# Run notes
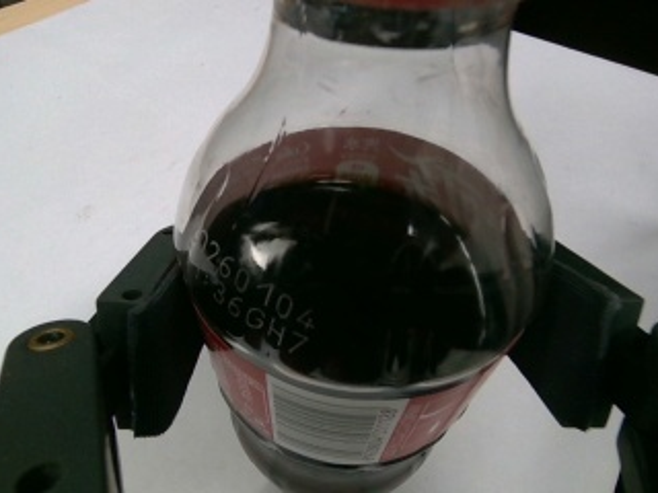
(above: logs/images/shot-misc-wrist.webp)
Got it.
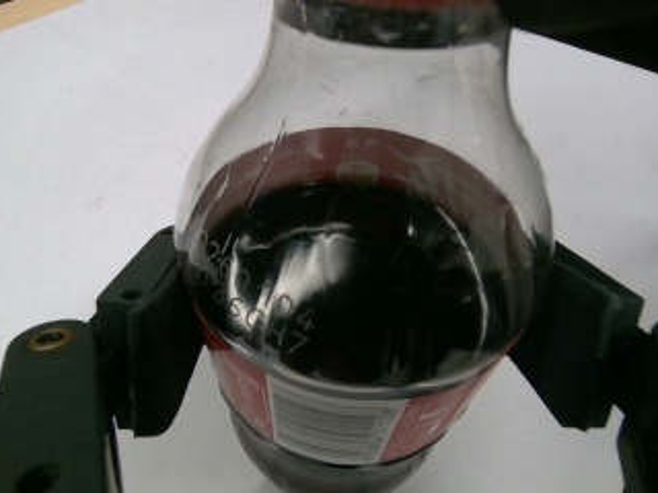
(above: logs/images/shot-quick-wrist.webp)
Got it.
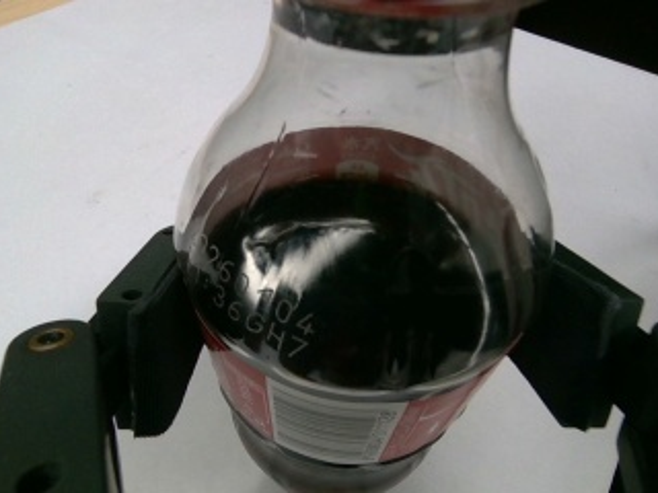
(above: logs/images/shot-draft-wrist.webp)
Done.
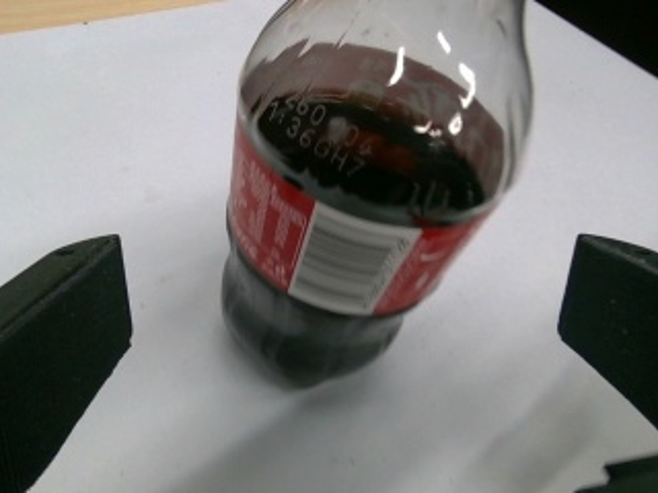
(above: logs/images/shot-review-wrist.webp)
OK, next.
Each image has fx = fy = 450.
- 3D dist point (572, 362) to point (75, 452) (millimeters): 186
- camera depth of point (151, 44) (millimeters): 254
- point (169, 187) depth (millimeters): 194
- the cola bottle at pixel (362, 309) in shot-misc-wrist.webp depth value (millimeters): 68
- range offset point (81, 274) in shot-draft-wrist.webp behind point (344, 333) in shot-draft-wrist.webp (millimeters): 141
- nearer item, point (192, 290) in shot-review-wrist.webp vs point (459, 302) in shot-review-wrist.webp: point (192, 290) in shot-review-wrist.webp
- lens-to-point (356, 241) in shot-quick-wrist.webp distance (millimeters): 68
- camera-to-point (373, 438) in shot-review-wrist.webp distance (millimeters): 150
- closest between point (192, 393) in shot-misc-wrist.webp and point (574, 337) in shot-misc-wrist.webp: point (574, 337) in shot-misc-wrist.webp
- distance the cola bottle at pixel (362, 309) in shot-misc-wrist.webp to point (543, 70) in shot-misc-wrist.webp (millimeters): 385
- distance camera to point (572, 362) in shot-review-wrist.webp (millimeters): 187
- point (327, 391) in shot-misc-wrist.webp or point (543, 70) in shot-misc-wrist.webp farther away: point (543, 70) in shot-misc-wrist.webp
